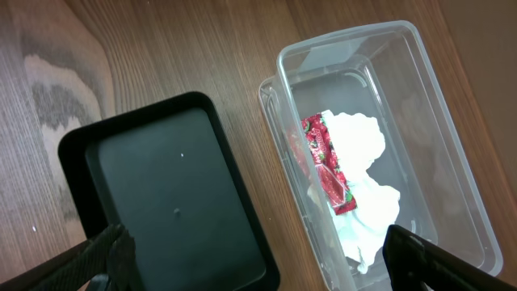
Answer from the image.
How would the fingertips need to move, in millimetres along the camera axes x right, y up, z backward, to reach the red wrapper? Give x, y, z.
[99, -12, -250]
